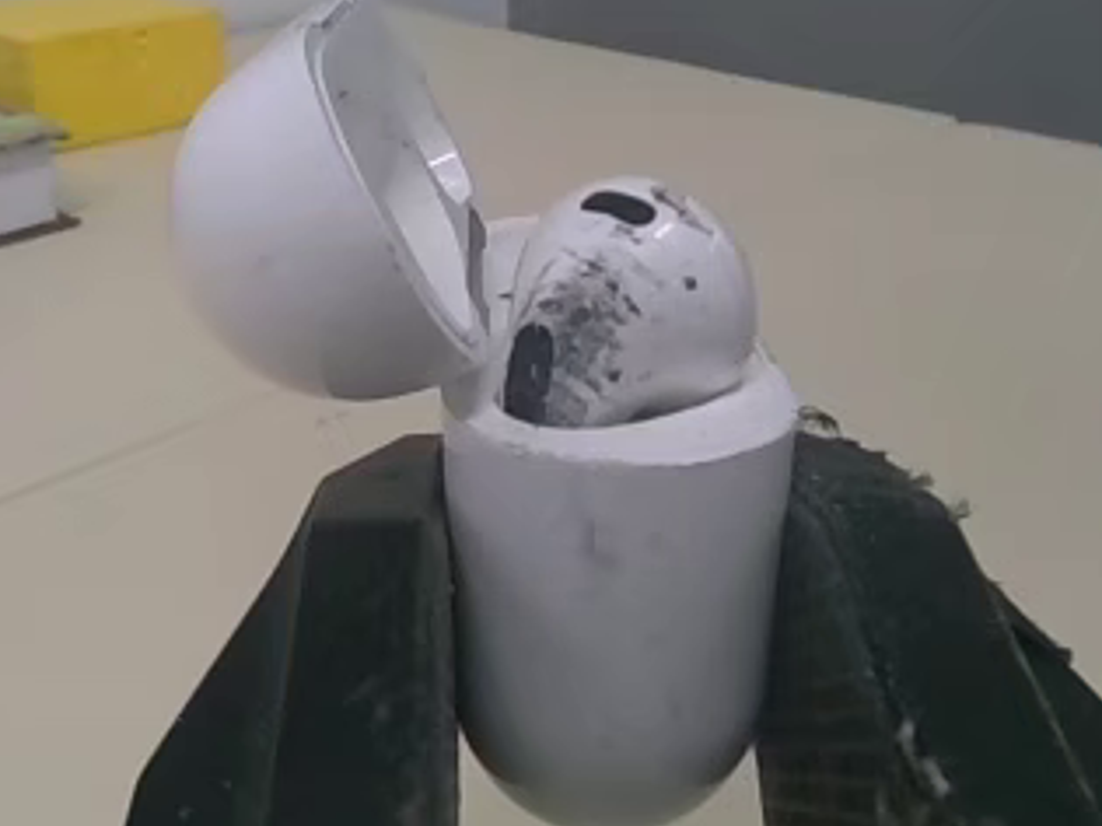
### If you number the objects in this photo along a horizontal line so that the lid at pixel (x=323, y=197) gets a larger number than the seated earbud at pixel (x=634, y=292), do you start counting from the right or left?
Right.

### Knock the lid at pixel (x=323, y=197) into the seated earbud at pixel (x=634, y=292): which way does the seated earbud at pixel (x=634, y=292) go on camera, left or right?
Right.

